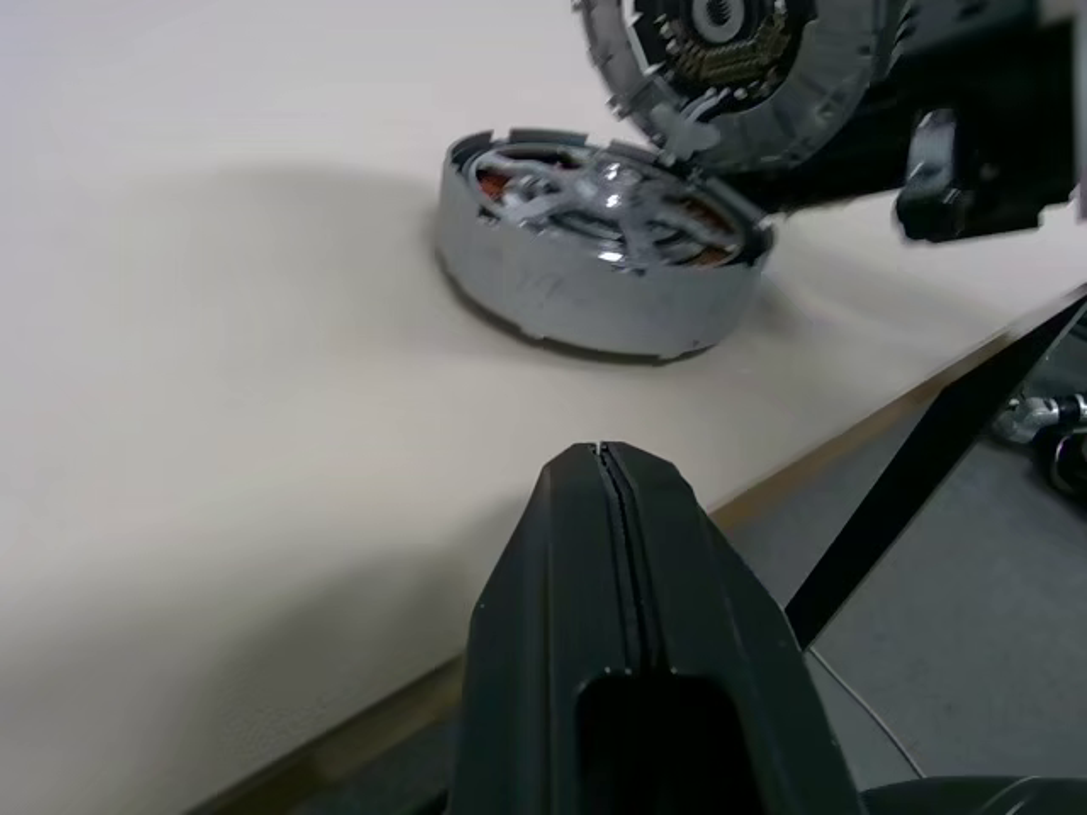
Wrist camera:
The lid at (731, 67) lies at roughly 14.5 centimetres from the camera.
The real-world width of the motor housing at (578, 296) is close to 7.8 centimetres.
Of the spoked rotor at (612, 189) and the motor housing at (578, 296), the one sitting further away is the spoked rotor.
